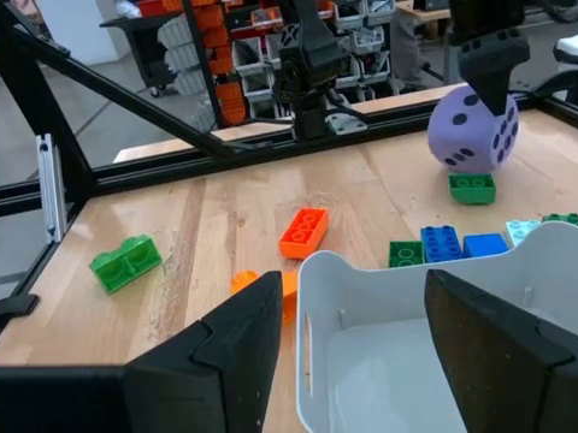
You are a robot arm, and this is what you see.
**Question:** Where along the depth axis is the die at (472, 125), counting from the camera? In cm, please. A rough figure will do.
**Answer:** 41 cm

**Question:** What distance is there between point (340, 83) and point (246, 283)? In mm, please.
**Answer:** 1993 mm

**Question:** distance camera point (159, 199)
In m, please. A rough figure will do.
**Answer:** 0.57 m

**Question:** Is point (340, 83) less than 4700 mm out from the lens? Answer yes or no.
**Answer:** yes

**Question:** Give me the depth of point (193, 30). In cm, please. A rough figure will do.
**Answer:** 232 cm

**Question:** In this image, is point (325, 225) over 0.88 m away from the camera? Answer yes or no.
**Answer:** no

